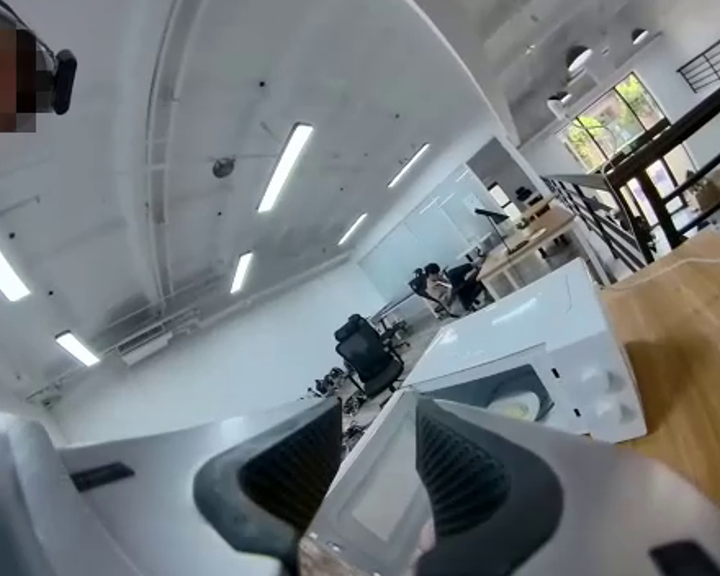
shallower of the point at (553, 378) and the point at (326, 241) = point at (553, 378)
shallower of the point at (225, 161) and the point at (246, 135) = point at (225, 161)
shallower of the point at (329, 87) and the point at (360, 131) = point at (329, 87)
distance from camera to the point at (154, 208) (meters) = 2.34
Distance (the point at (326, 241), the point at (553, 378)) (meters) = 6.16
